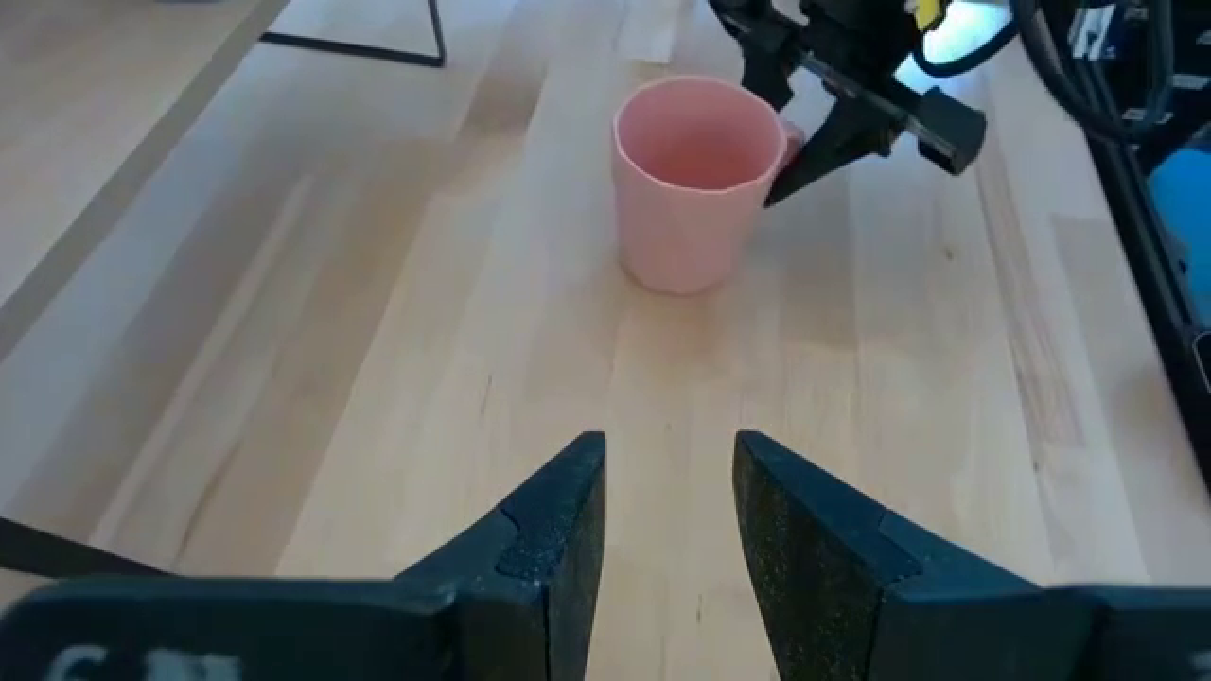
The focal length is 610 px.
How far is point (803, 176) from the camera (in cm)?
36.0
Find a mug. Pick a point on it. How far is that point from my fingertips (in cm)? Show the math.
Where the fingertips would meet: at (667, 453), depth ≈ 11.0 cm
Mug: at (704, 140), depth ≈ 35.1 cm
Ahead = object depth − fingertip depth = 35.1 − 11.0 = 24.1 cm
Right of the fingertips ≈ 4.4 cm
Down from the fingertips ≈ -13.7 cm
Distance = √(ahead² + right² + down²) = √(24.1² + 4.4² + (-13.7)²) = 28.1 cm
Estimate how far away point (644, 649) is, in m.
0.282
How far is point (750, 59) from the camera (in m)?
0.361
